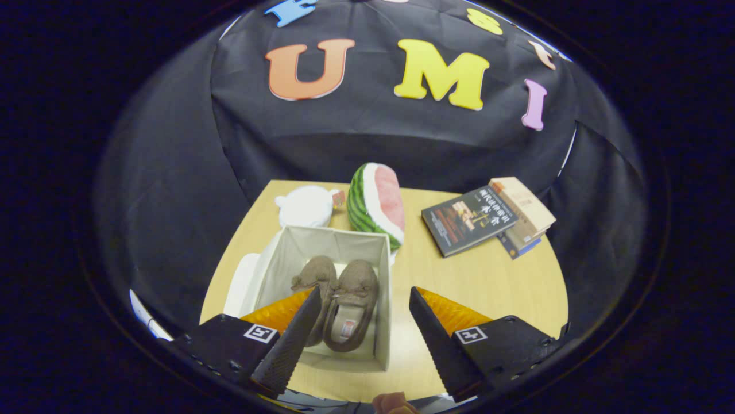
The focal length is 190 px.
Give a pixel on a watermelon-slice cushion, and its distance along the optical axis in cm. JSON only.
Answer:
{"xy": [376, 202], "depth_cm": 43.5}

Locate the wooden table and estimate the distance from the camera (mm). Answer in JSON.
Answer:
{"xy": [488, 276], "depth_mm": 418}

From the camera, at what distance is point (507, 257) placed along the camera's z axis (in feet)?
1.507

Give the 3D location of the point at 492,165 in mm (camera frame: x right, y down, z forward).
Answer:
(566, -239, 715)

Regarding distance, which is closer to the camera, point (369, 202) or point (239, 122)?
point (369, 202)

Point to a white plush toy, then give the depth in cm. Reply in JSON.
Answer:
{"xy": [304, 207], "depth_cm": 43.6}

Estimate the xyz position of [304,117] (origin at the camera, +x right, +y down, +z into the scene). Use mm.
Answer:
(-258, -399, 579)

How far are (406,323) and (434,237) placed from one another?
27.1 cm

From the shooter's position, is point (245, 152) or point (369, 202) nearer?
point (369, 202)

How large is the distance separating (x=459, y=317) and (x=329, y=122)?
2.349 feet

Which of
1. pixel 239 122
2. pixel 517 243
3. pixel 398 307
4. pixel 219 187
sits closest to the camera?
pixel 398 307

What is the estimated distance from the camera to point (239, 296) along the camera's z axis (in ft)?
1.004

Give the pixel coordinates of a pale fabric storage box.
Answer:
[385, 287]

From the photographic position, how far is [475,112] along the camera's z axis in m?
0.554

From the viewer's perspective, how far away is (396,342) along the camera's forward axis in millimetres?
289

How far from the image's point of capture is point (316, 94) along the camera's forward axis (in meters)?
0.523

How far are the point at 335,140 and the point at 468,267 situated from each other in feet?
2.196

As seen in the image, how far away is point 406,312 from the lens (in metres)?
0.348

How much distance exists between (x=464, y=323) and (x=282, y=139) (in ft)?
2.624

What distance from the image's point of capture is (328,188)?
2.227 ft

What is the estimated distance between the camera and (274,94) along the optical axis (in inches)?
19.48
